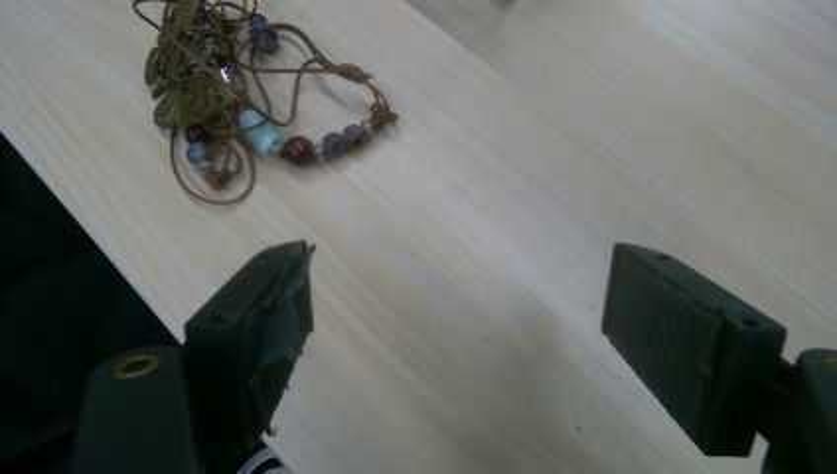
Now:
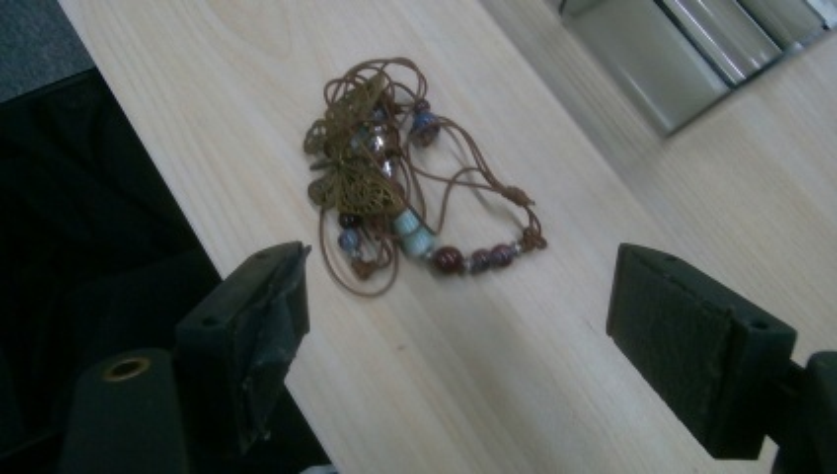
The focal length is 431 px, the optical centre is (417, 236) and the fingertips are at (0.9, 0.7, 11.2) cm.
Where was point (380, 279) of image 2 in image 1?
[237, 187]
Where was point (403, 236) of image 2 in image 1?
[246, 132]
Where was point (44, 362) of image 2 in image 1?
out of view
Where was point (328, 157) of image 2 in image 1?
[165, 78]
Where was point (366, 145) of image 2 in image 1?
[194, 53]
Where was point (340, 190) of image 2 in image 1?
[178, 104]
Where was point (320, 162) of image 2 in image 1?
[159, 86]
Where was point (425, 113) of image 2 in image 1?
[259, 24]
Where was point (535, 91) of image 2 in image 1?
out of view
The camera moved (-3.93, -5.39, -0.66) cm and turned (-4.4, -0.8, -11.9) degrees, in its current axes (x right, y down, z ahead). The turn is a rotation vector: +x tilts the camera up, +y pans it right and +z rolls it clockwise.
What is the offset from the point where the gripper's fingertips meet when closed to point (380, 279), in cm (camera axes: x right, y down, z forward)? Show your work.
Same point in image 1: (237, 187)
Lens distortion: small
Without the rotation = (237, 187) rotated by (4.4, 0.8, 11.9) degrees = (259, 118)
Parallax in y = 118 − 279 = -161 px
Pixels from centre = 118 − 236 = -118 px
Depth = (focal length × move down − pixels from centre × move ahead) / parallax = (431 × (-5.39) − (-118) × (-0.66)) / (-161) = (-2323.09 − 77.88) / (-161) = -2400.97 / (-161) = 14.9 cm
Right of the camera = (x − centre x) × depth / focal length = (380 − 417) × 14.9 / 431 = -1.3 cm
Down from the camera = (y − centre y) × depth / focal length = (279 − 236) × 14.9 / 431 = 1.5 cm
Offset = (right, down, depth) − fingertips = (-1.3, 1.5, 14.9) − (0.9, 0.7, 11.2) = (-2.2, 0.8, 3.7) cm
Would the fingertips close on that exact spot? no
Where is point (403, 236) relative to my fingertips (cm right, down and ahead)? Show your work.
Same point in image 1: (246, 132)
Lens distortion: small
Without the rotation = (246, 132) rotated by (4.4, 0.8, 11.9) degrees = (278, 64)
Parallax in y = 64 − 236 = -172 px
Pixels from centre = 64 − 236 = -172 px
Depth = (focal length × move down − pixels from centre × move ahead) / parallax = (431 × (-5.39) − (-172) × (-0.66)) / (-172) = (-2323.09 − 113.52) / (-172) = -2436.61 / (-172) = 14.2 cm
Right of the camera = (x − centre x) × depth / focal length = (403 − 417) × 14.2 / 431 = -0.5 cm
Down from the camera = (y − centre y) × depth / focal length = (236 − 236) × 14.2 / 431 = 0.0 cm
Offset = (right, down, depth) − fingertips = (-0.5, 0.0, 14.2) − (0.9, 0.7, 11.2) = (-1.4, -0.7, 3.0) cm
Would the fingertips close on that exact spot? no
